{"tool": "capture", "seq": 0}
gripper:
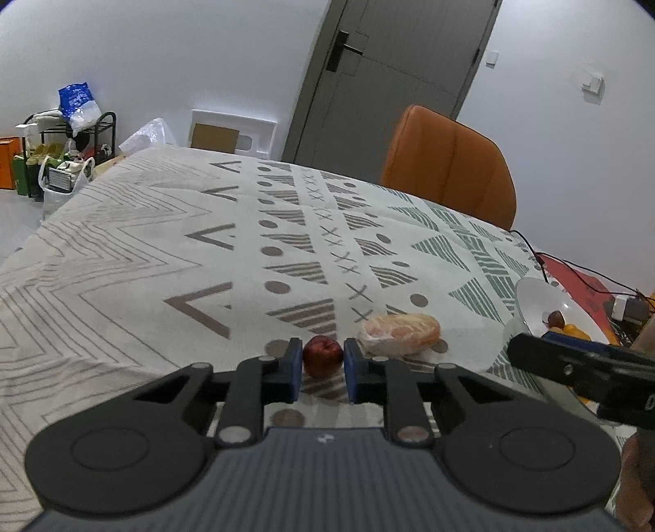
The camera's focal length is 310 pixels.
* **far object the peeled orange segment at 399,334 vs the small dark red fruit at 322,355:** peeled orange segment
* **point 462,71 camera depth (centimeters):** 130.4
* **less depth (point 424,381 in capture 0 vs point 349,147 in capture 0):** point 424,381 in capture 0
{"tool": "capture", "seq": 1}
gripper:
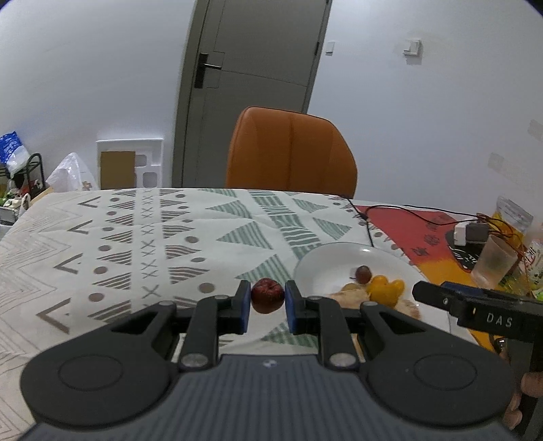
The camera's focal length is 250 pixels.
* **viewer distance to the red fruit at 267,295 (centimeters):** 13.6
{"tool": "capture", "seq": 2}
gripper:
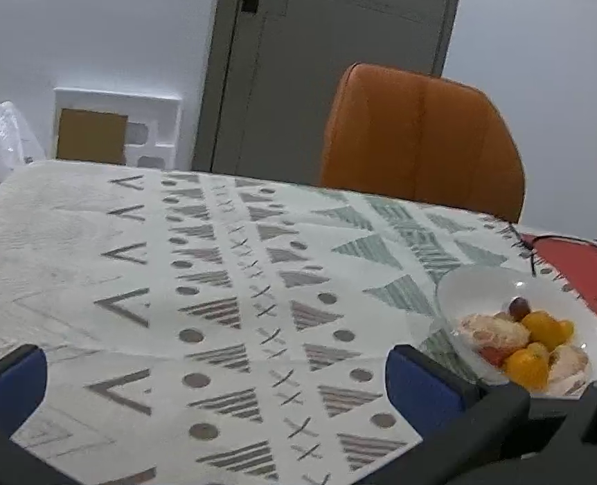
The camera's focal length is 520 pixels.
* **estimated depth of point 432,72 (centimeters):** 187.1
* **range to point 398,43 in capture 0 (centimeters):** 120.5
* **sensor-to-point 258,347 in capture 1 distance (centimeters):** 21.8
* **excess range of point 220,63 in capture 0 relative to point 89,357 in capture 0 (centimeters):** 105.1
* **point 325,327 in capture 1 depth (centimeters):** 7.8
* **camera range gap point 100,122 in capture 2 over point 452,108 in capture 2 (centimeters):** 66.0
